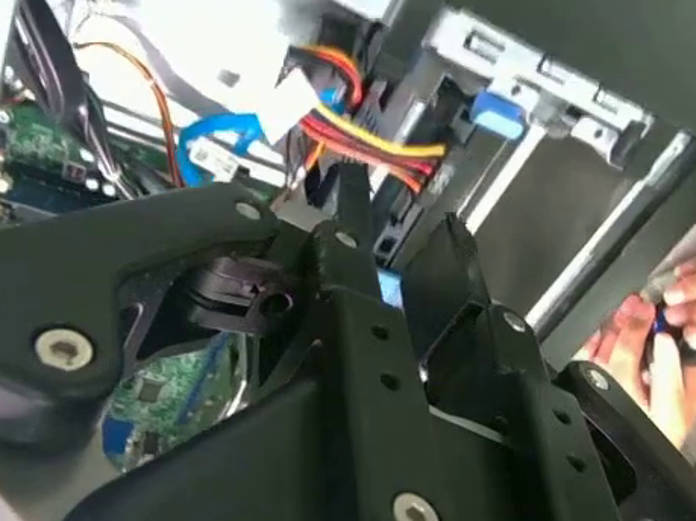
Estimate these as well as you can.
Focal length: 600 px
If you measured from the camera, would point x=112, y=55 or point x=425, y=53 be closer?
=> Point x=425, y=53
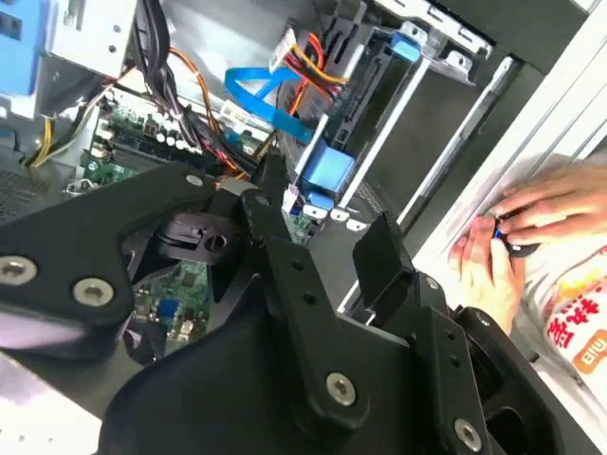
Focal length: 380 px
If you measured from the camera, would point x=369, y=154 or point x=67, y=209 be closer?
=> Point x=67, y=209
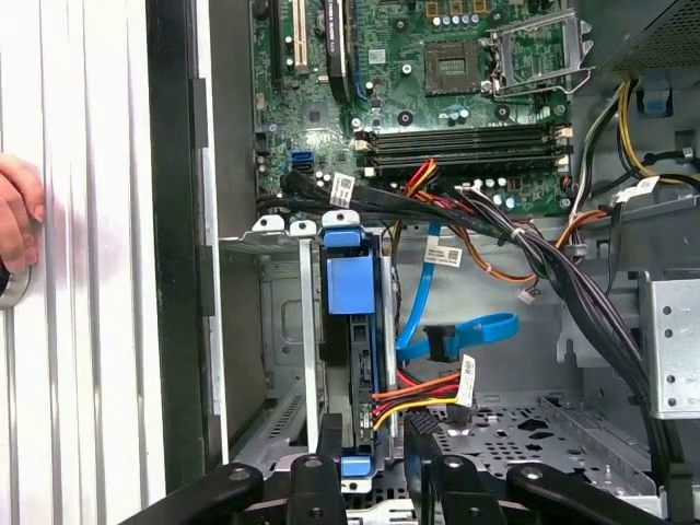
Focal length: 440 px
If you measured from the camera, would point x=73, y=230 or point x=596, y=444 be closer?
=> Point x=596, y=444
